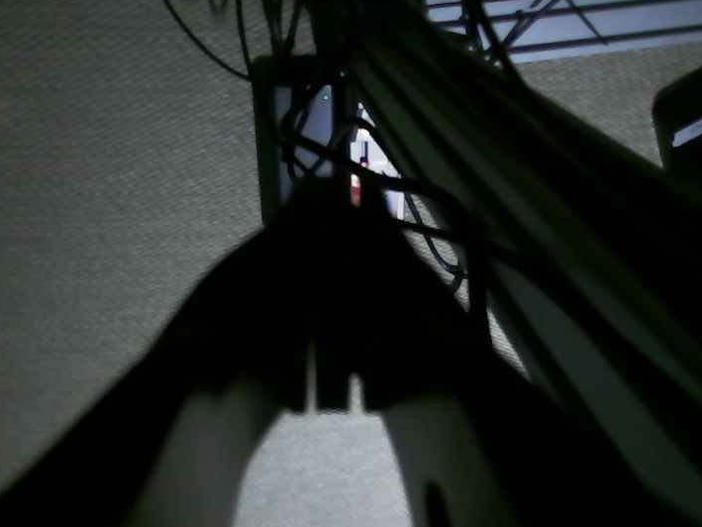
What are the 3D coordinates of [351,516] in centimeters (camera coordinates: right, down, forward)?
(-0.1, 45.0, 94.9)

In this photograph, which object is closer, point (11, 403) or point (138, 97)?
point (138, 97)

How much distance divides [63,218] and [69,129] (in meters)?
0.113

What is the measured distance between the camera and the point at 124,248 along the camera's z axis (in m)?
0.667

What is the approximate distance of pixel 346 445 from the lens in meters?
0.853

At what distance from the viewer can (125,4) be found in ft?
1.732

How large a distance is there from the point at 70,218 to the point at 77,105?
140 mm

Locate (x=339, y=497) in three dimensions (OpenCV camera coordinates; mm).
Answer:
(-21, 403, 919)

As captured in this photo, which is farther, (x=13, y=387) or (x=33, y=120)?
(x=13, y=387)

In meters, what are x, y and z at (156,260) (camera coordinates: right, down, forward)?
(-0.249, -0.004, 0.682)

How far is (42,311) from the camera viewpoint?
699mm

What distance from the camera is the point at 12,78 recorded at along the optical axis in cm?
54.6

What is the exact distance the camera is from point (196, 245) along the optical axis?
0.680m

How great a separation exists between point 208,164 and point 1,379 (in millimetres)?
449

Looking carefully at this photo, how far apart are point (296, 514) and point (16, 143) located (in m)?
0.721

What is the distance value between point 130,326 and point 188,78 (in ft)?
1.143

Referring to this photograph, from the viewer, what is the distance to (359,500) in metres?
0.929

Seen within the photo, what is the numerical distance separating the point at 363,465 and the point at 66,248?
560mm

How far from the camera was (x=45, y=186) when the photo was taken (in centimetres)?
61.0

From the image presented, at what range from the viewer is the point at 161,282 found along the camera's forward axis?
27.59 inches
